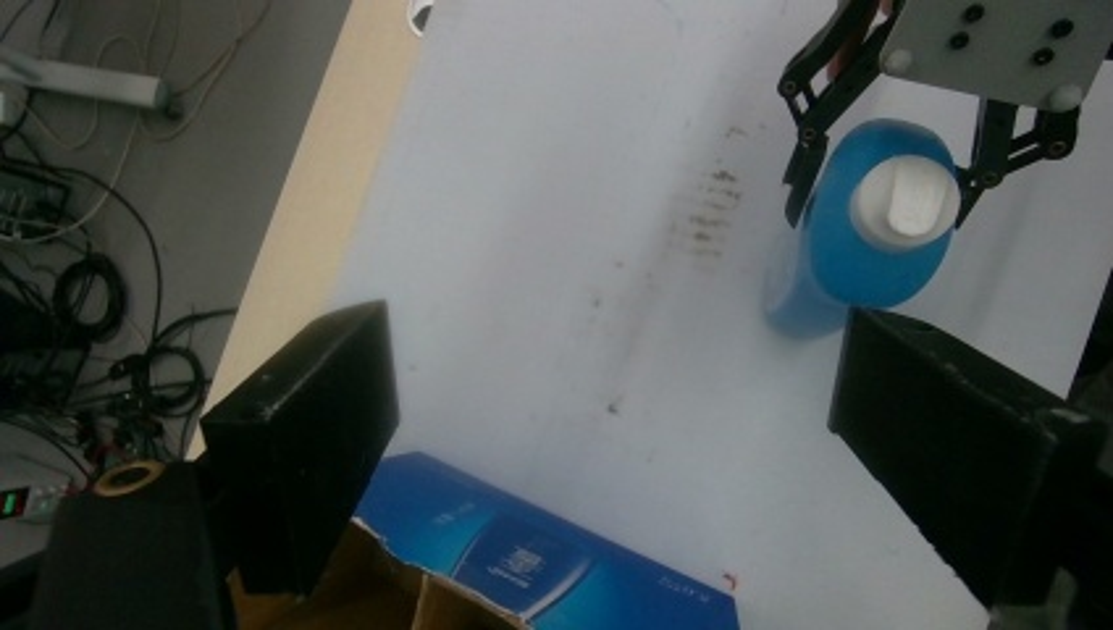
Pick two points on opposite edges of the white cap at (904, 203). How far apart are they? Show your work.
Actual size ≈ 3.1 cm
Edges: (885, 164), (924, 242)
Apparent size = √((924 - 885)² + (242 - 164)²) = 87 px
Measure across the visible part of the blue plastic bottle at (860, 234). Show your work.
Actual size ≈ 5.4 cm
Edges: (810, 206), (933, 275)
Apparent size = √((933 - 810)² + (275 - 206)²) = 141 px
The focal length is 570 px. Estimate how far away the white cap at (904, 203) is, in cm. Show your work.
Distance = focal length × actual size / apparent size = 570 × 3.1 / 87 = 20.3 cm
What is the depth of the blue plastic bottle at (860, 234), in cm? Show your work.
Distance = focal length × actual size / apparent size = 570 × 5.4 / 141 = 21.8 cm
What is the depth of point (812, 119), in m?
0.243
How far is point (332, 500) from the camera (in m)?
0.080
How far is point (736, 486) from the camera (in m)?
0.381
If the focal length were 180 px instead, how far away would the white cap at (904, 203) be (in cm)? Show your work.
Distance = focal length × actual size / apparent size = 180 × 3.1 / 87 = 6.4 cm
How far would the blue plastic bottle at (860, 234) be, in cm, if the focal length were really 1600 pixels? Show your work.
Distance = focal length × actual size / apparent size = 1600 × 5.4 / 141 = 61.3 cm
